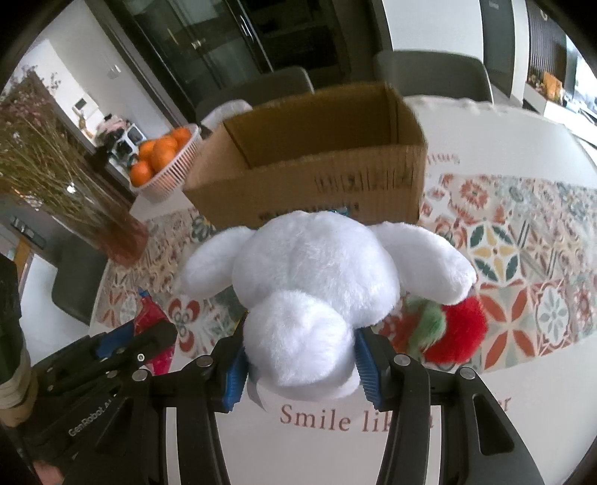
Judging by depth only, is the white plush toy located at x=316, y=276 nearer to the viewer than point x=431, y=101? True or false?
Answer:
true
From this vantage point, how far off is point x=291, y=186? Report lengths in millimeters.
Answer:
The depth of point x=291, y=186 is 191 mm.
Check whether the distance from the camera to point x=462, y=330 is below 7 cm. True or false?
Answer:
false
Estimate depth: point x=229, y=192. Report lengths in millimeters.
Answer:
Point x=229, y=192 has a depth from the camera of 204 mm.
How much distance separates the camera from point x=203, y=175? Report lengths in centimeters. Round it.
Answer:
From the viewpoint of this photo, point x=203, y=175 is 24 cm away.
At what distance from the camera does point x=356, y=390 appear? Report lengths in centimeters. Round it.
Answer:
In camera coordinates, point x=356, y=390 has a depth of 21 cm.
